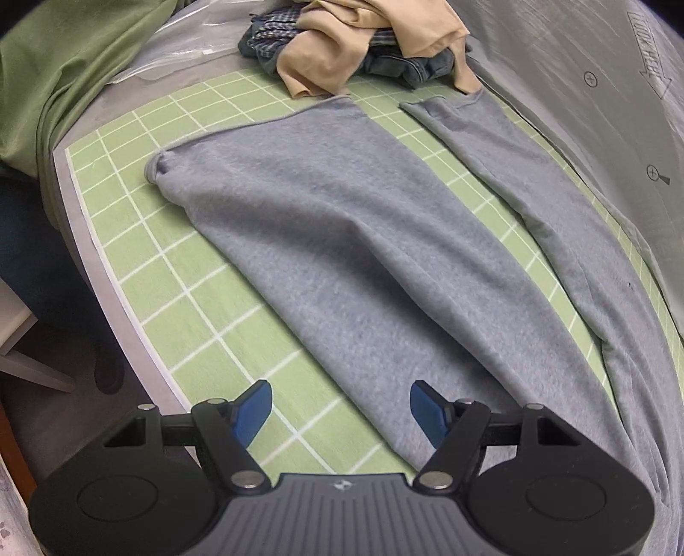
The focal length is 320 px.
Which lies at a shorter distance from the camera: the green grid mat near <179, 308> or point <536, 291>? the green grid mat near <179, 308>
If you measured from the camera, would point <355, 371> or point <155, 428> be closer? point <155, 428>
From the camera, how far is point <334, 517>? 2 in
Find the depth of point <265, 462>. 7 in
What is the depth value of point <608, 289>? 12 in
